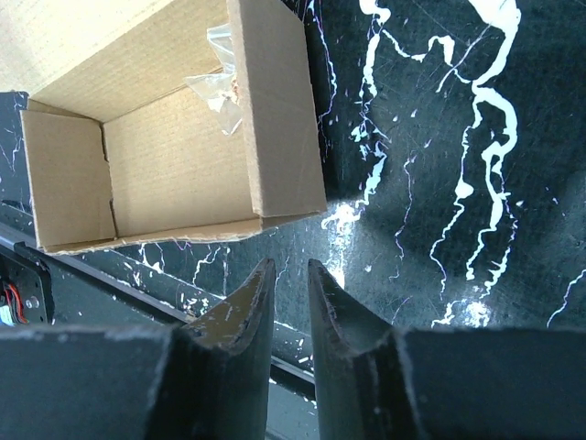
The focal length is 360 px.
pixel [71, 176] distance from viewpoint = 23.9 centimeters.
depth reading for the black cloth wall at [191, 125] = Not in frame.
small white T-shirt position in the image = No small white T-shirt in this image.
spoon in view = False.
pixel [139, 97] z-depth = 22.6 centimeters.
